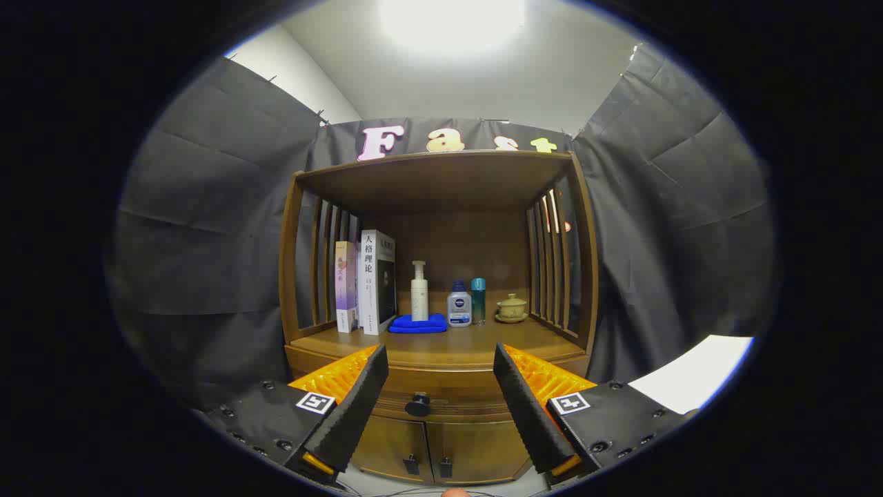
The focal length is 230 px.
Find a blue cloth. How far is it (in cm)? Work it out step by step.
Pixel: (403, 325)
Edges: (390, 325), (445, 322)
Size in the image = sqrt((445 - 390)**2 + (325 - 322)**2) = 55 px
Physical size ~ 13.0 cm
Distance = focal length * physical size / size in the image = 230 * 13.0 / 55 = 54.4 cm
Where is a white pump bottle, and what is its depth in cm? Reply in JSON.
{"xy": [418, 284], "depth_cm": 56.9}
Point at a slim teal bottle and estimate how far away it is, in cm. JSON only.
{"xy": [477, 287], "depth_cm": 56.7}
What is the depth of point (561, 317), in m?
0.434
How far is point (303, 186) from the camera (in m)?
0.400
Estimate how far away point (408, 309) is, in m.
0.658
